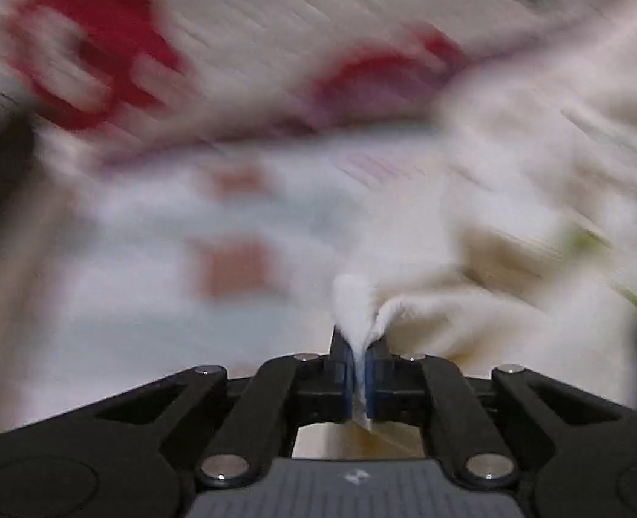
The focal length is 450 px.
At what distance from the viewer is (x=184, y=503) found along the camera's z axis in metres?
0.06

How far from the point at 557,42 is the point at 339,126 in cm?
29.4

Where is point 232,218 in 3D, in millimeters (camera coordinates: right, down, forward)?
(-80, -37, 419)

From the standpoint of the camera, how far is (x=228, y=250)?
1.264 feet

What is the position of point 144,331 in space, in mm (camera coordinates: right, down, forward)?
(-130, 55, 322)

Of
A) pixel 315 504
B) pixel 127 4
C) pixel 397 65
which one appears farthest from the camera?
pixel 397 65

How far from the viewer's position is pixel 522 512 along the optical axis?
0.163 ft

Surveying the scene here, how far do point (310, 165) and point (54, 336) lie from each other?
1.010 feet

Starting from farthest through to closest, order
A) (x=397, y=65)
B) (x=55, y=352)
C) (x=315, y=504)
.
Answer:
(x=397, y=65), (x=55, y=352), (x=315, y=504)

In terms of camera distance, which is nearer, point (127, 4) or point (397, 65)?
point (127, 4)

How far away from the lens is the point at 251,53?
0.45m

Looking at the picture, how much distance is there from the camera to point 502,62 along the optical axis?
18.69 inches

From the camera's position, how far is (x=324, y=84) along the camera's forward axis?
482 mm

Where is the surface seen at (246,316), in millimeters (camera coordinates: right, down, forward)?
(-53, 42, 329)

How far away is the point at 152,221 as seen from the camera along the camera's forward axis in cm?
42.5

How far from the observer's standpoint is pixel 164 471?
0.194ft

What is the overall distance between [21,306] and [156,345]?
0.444 ft

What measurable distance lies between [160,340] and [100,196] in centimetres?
23.6

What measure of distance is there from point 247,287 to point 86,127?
31.2cm

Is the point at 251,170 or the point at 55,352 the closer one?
the point at 55,352

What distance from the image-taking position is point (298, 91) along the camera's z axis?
19.11 inches

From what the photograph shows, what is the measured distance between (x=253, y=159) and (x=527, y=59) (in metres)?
0.35

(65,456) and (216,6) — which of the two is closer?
(65,456)
